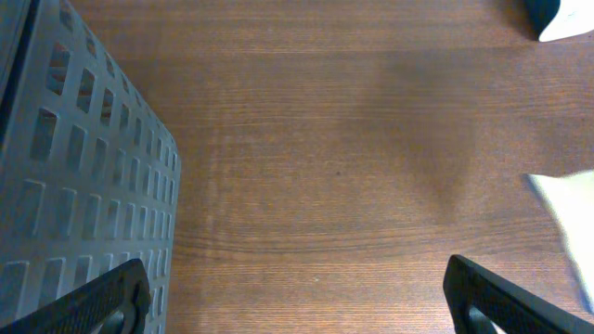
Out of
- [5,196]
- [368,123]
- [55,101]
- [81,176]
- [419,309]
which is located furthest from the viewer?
[368,123]

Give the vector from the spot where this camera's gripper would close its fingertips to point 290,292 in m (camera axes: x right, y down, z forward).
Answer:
(-0.009, 0.112, 0.255)

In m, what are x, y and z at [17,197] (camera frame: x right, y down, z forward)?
(-0.122, 0.013, 0.130)

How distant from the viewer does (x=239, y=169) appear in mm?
389

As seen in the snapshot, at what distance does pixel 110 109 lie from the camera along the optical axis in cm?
20.5

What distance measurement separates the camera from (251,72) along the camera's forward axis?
16.62 inches

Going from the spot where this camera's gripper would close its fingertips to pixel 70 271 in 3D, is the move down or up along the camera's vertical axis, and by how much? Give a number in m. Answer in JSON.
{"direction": "down", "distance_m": 0.025}

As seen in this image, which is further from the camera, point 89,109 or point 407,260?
point 407,260

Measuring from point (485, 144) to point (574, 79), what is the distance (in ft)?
0.52

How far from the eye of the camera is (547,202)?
36.2cm

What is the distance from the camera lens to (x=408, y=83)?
1.341 ft

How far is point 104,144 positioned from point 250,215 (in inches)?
7.99

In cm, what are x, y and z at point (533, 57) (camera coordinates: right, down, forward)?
(32.3, -15.1, 41.0)

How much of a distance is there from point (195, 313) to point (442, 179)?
33.8 cm

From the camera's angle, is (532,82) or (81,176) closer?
(81,176)

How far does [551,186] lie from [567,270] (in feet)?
0.32

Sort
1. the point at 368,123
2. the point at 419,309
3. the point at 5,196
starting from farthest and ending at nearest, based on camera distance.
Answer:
the point at 368,123
the point at 419,309
the point at 5,196

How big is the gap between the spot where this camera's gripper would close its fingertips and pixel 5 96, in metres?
0.14

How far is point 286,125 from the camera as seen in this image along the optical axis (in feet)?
1.31

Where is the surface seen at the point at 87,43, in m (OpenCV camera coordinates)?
(-0.125, -0.074, 0.176)

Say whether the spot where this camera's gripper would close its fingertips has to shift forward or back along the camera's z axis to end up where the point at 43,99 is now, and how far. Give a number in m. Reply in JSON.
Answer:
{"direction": "forward", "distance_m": 0.047}

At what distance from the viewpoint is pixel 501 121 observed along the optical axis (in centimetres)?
39.0

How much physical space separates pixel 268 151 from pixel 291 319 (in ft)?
0.67

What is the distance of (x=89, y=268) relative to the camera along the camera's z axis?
0.19 m

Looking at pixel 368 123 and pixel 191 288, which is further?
pixel 368 123

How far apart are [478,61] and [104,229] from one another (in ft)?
1.55

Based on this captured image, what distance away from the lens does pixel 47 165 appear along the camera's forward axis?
0.15 m
